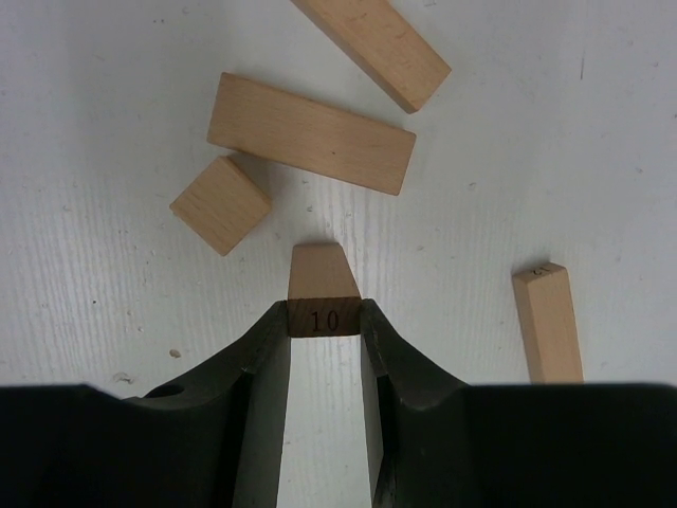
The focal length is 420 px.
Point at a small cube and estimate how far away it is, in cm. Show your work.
Pixel: (220, 204)
Edges: (196, 232), (249, 178)
Apparent size = √((249 − 196)² + (232 − 178)²) = 76 px
Actual size ≈ 3.0 cm
Distance = focal length × actual size ÷ apparent size = 420 × 3.0 ÷ 76 = 16.6 cm
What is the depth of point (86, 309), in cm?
19.6
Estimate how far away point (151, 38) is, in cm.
17.6
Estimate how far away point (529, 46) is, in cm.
20.5
